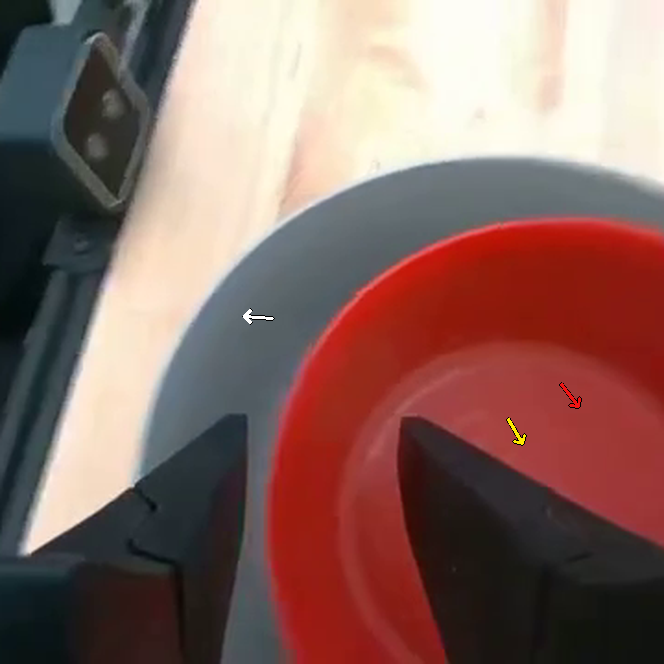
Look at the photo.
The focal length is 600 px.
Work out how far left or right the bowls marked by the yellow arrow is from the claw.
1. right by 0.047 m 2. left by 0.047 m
1. right by 0.047 m
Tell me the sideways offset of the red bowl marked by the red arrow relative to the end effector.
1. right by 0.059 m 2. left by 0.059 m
1. right by 0.059 m
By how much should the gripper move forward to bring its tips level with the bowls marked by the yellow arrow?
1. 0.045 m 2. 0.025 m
2. 0.025 m
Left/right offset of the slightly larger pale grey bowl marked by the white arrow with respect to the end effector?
Left by 0.019 m
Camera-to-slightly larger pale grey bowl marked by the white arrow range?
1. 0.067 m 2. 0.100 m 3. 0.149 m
3. 0.149 m
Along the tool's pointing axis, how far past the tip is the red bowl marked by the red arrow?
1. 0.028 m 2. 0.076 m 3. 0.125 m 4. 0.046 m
1. 0.028 m
